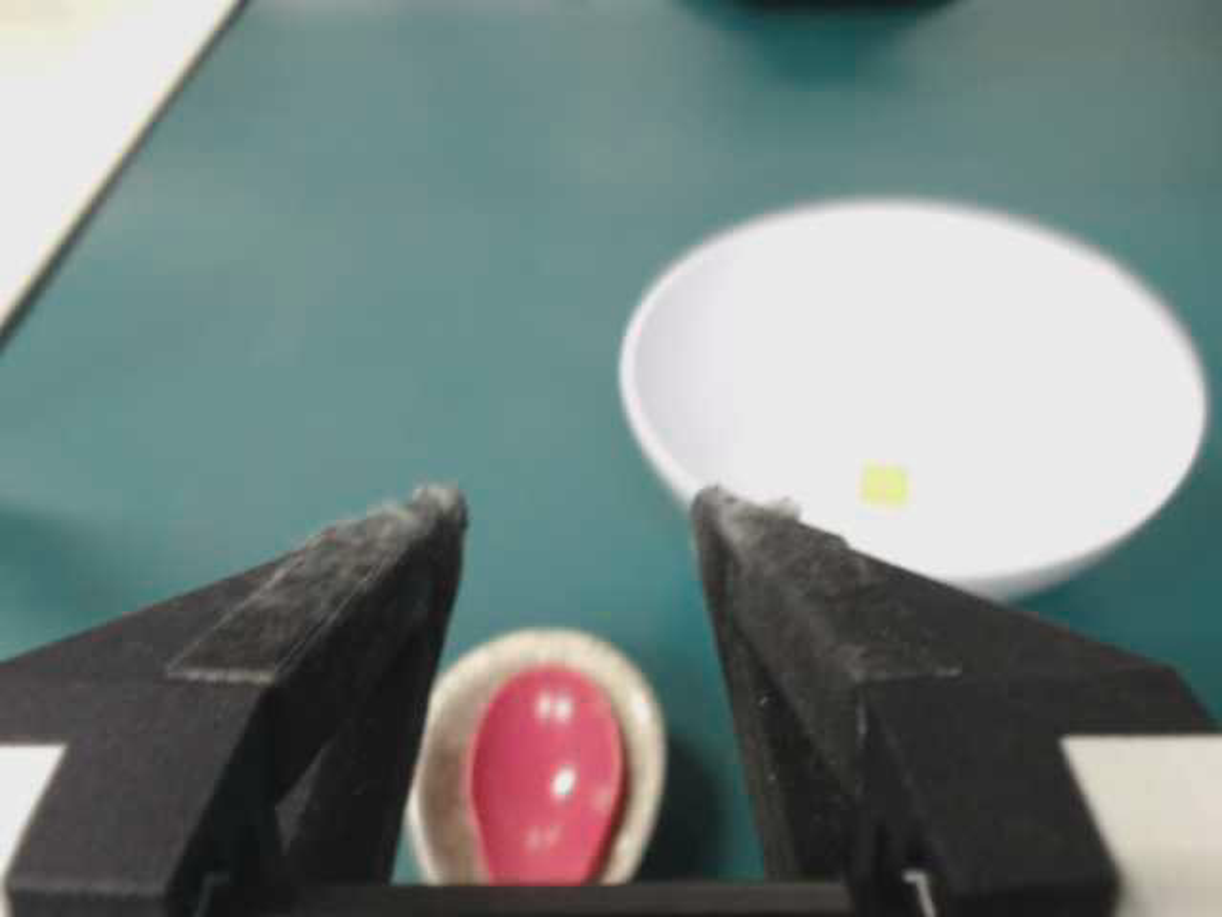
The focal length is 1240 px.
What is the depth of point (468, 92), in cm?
61.4
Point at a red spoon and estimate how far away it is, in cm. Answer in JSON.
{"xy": [545, 765], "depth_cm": 30.7}
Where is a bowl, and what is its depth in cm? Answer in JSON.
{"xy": [969, 396], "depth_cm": 40.3}
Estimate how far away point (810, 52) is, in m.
0.63
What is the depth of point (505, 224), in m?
0.53
